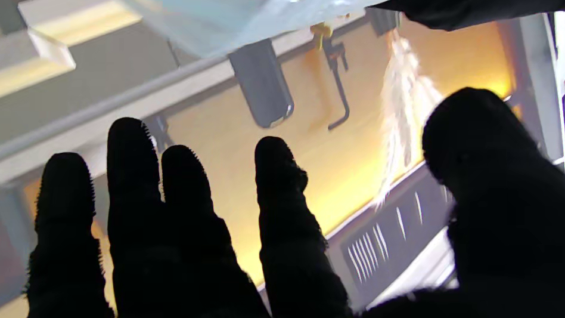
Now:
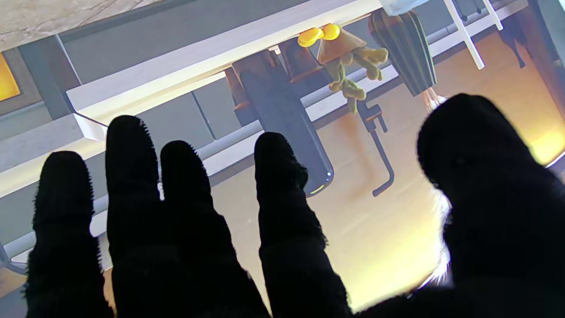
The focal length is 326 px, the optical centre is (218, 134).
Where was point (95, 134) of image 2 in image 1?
[51, 54]
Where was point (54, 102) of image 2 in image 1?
[4, 15]
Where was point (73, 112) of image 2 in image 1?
[26, 28]
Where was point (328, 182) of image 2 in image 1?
[287, 115]
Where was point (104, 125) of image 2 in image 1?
[63, 46]
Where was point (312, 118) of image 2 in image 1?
[277, 53]
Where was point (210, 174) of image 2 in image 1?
[173, 102]
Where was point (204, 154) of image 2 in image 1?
[167, 81]
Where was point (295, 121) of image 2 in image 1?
[261, 53]
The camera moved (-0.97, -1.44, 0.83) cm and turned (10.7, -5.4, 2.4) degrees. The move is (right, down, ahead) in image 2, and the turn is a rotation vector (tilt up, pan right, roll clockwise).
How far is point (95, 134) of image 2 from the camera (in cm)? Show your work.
Match in image 1: (51, 54)
Lens distortion: small
Without the rotation = (51, 54) rotated by (-10.7, 5.4, -2.4) degrees = (90, 124)
Shift in y = 124 - 134 = -10 px
Pixels from centre = 124 - 134 = -10 px
Depth = (focal length · move down - pixels from centre · move ahead) / shift = (326 · (-1.44) - (-10) · 0.83) / (-10) = (-469.44 - (-8.3)) / (-10) = -461.14 / (-10) = 46.1 cm
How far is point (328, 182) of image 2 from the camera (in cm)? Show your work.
Match in image 1: (287, 115)
Lens distortion: small
Without the rotation = (287, 115) rotated by (-10.7, 5.4, -2.4) degrees = (321, 173)
Shift in y = 173 - 182 = -9 px, too small to triangulate
Depth ≈ 55.3 cm
